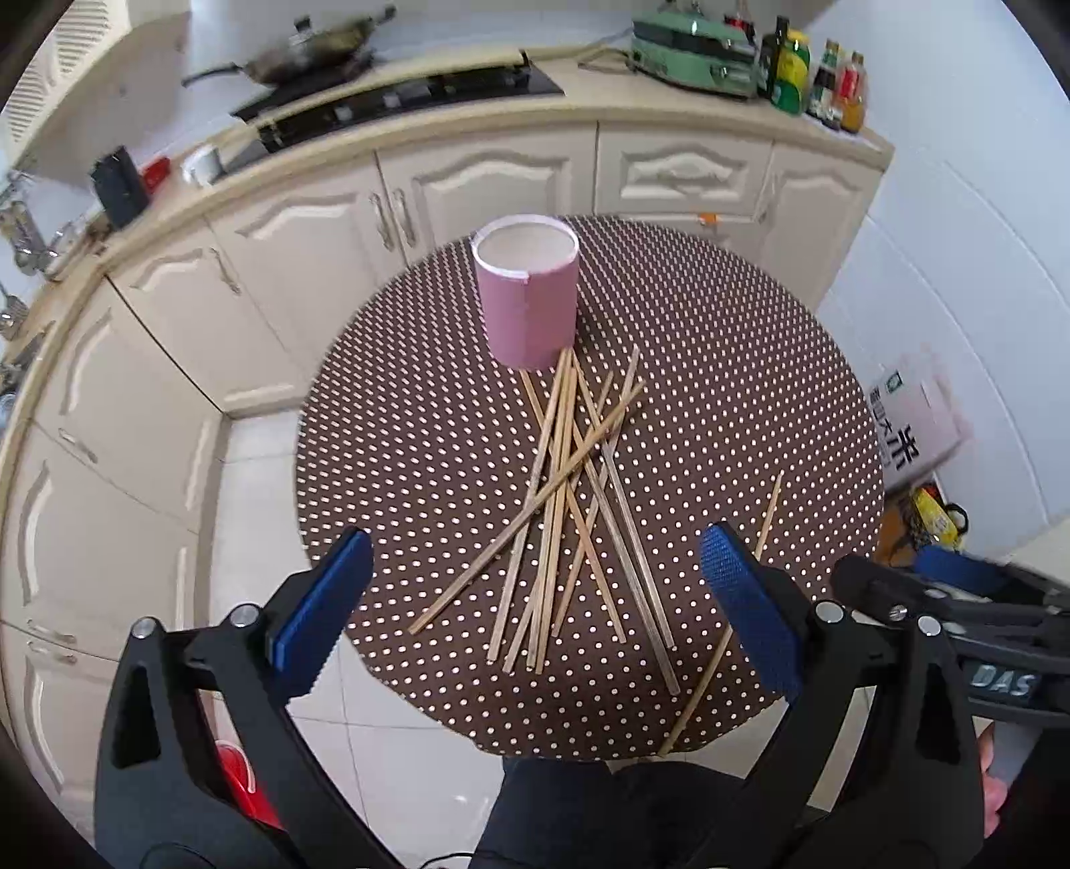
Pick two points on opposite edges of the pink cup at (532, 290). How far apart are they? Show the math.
Real span ≈ 7.5 cm
Opposite edges: (480, 299), (577, 284)
Span in the image = √((577 − 480)² + (299 − 284)²) = 98 px
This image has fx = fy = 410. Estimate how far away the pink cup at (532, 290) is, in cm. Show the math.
Distance = focal length × real span / span in the image = 410 × 7.5 / 98 = 31.4 cm
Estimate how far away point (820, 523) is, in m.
0.263
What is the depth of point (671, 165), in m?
0.688
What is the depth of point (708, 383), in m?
0.341
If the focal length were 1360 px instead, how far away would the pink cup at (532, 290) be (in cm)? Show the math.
Distance = focal length × real span / span in the image = 1360 × 7.5 / 98 = 104.1 cm
